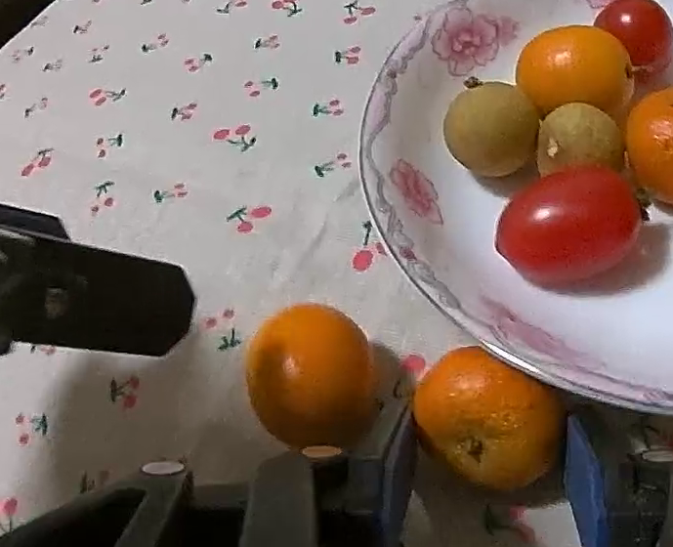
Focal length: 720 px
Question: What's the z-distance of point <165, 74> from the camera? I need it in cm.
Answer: 30.4 cm

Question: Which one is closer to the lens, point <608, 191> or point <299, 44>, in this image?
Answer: point <608, 191>

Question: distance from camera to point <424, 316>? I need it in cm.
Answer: 20.0 cm

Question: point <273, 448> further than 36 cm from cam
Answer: no

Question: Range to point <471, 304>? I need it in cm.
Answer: 16.7 cm

